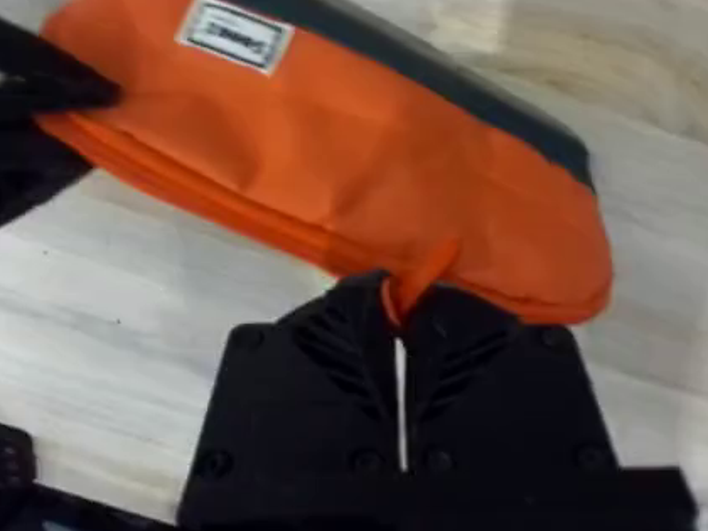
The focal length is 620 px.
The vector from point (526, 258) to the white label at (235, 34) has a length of 0.13 m.
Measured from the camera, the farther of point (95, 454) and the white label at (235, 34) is point (95, 454).
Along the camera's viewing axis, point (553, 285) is 0.21 m out.
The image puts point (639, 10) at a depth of 0.23 m.
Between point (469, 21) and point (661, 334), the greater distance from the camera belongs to point (661, 334).
